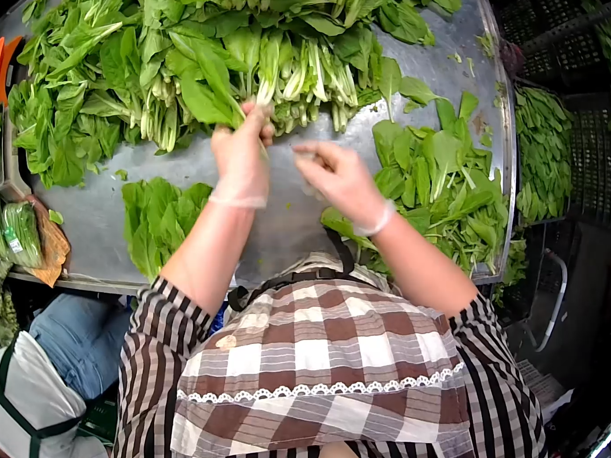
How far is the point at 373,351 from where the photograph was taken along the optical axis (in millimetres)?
218

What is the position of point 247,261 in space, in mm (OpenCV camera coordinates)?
(-122, 69, 565)

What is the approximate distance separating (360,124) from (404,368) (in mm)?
441

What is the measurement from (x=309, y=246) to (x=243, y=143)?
0.333 metres

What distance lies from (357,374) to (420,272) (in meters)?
0.170

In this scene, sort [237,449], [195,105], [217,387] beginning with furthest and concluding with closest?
[195,105] → [217,387] → [237,449]

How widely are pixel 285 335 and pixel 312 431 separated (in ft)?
0.333

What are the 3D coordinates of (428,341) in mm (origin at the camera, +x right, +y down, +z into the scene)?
(114, 100, 215)

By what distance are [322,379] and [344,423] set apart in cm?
4.6

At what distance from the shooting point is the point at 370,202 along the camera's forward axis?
0.322 metres

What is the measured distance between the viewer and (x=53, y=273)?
513mm

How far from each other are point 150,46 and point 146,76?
4.4cm

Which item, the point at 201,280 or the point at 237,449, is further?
the point at 201,280

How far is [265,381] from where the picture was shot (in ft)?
0.638

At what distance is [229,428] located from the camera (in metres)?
0.156

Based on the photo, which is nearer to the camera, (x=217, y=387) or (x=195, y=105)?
(x=217, y=387)

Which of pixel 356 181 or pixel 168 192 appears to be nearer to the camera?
pixel 356 181

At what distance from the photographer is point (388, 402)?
17.5cm

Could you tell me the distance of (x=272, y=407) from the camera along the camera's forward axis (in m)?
0.172

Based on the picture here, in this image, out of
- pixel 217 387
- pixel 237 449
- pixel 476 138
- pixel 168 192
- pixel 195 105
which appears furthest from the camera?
pixel 476 138

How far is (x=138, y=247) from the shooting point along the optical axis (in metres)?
0.466

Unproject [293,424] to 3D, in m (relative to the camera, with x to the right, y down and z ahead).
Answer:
(-0.005, 0.136, 0.156)

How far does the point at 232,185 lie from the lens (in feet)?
1.017
